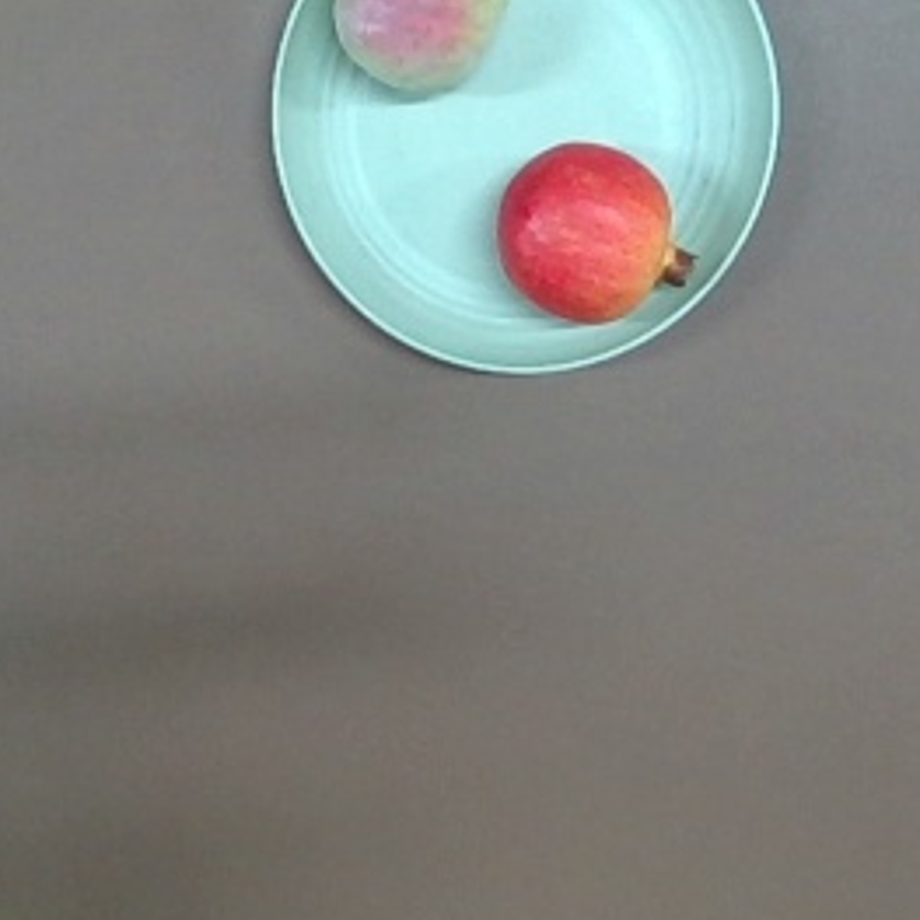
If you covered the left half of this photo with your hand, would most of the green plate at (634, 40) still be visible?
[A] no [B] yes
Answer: B
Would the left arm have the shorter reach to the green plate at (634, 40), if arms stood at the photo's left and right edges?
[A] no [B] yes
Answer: A
